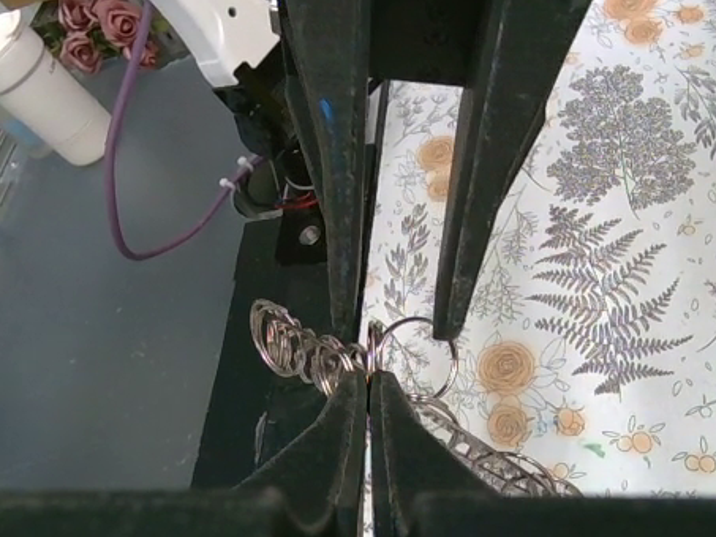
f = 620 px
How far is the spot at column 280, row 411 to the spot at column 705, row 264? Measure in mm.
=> 321 mm
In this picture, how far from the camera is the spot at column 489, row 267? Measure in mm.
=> 471 mm
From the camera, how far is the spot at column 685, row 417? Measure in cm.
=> 36.2 cm
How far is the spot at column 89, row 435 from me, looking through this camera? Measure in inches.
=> 21.3 in
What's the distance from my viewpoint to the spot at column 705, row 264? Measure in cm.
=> 40.7 cm
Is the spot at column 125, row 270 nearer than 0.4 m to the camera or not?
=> no
